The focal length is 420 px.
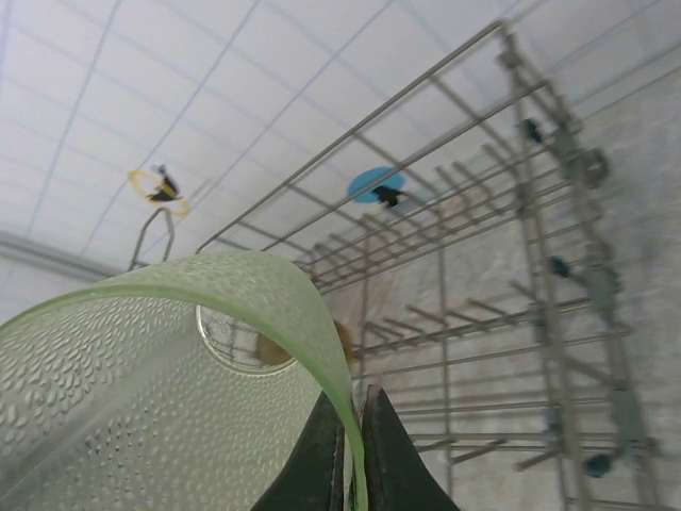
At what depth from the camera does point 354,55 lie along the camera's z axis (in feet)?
1.305

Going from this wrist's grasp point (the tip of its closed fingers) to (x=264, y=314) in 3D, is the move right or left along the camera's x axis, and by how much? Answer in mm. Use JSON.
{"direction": "left", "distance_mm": 17}

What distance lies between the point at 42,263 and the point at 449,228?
73.8 centimetres

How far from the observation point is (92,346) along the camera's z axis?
10.6 centimetres

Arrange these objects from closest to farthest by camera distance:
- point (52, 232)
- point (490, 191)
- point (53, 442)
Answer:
point (53, 442) < point (490, 191) < point (52, 232)

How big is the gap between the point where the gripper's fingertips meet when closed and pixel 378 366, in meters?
0.393

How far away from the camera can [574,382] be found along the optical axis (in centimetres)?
31.2

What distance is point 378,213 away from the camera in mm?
616

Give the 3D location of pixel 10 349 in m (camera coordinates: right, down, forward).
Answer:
(-0.068, 0.019, 0.084)

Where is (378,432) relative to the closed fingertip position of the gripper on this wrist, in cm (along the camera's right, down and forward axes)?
(0.4, -0.5, -2.5)

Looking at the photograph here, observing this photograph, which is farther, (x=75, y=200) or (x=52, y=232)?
(x=52, y=232)

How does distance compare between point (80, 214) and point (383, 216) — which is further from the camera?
point (80, 214)

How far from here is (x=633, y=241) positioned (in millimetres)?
317

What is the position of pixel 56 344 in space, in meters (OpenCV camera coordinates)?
(-0.066, 0.020, 0.095)

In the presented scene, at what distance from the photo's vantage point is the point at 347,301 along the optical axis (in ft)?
1.851

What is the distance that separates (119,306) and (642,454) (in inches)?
9.48

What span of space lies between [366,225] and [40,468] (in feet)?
1.768

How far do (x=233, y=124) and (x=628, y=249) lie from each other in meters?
0.413

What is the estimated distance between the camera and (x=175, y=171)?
56.6cm

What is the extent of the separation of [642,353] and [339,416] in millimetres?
297

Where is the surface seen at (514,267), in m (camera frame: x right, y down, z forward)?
(0.159, 0.011, 0.388)

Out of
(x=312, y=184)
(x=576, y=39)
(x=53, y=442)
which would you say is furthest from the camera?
(x=312, y=184)

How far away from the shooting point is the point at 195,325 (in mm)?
147

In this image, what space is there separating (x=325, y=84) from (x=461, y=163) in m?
0.189

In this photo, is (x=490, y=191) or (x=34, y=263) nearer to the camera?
(x=490, y=191)

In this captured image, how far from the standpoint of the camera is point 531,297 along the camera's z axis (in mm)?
352

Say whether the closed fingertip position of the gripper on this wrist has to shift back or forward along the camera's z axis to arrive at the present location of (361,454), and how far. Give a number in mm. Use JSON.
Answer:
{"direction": "back", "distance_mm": 21}
